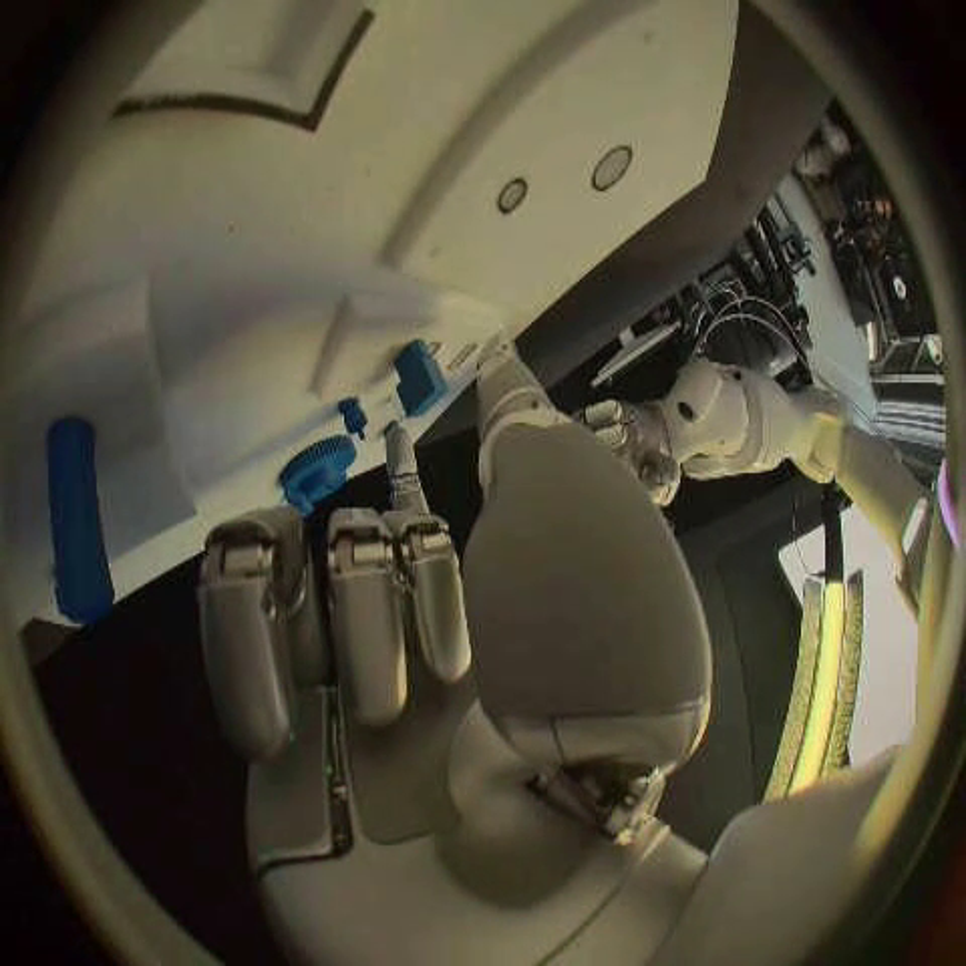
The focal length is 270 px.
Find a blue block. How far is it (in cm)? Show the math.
Location: (419, 373)
Opposite edges: (397, 386), (440, 369)
Span in the image = √((440 - 397)² + (386 - 369)²) = 46 px
True span ≈ 2.2 cm
Depth = focal length × true span / span in the image = 270 × 2.2 / 46 = 12.9 cm
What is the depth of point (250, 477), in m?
0.135
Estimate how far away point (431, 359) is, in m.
0.126
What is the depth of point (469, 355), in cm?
17.8
